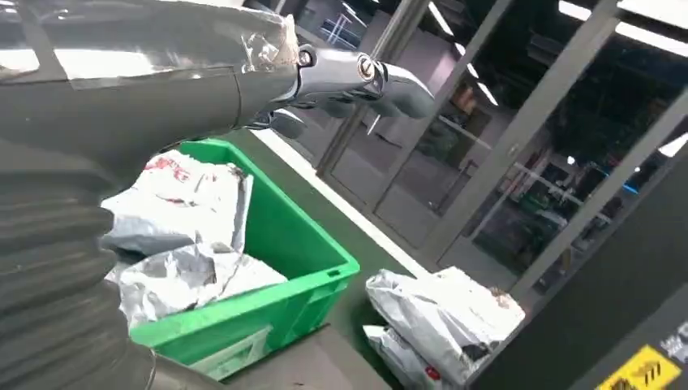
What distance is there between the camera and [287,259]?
408 millimetres

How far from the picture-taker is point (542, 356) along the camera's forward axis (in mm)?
252

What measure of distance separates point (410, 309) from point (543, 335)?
0.584 ft

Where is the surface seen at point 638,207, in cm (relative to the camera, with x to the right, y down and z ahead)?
(19.1, 0.8, 22.7)

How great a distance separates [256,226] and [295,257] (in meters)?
0.070

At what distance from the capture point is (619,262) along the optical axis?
0.230 metres

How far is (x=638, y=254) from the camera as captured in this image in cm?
22.5

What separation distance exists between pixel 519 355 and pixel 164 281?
25.8 centimetres

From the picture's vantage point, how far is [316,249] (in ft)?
1.285

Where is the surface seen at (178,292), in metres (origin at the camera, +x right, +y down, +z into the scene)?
(-0.108, 0.061, 0.218)

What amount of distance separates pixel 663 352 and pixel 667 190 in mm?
102

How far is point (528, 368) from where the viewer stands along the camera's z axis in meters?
0.256

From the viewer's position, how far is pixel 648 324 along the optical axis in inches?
8.70

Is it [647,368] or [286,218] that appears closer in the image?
[647,368]

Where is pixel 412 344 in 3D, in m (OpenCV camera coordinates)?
(0.072, 0.168, 0.393)

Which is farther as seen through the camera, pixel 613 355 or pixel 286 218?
pixel 286 218

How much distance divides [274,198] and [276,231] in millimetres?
40

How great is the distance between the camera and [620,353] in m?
0.228

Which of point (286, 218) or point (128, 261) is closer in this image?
point (128, 261)

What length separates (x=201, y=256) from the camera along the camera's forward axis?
235 mm

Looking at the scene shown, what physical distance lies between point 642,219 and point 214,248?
0.943 feet
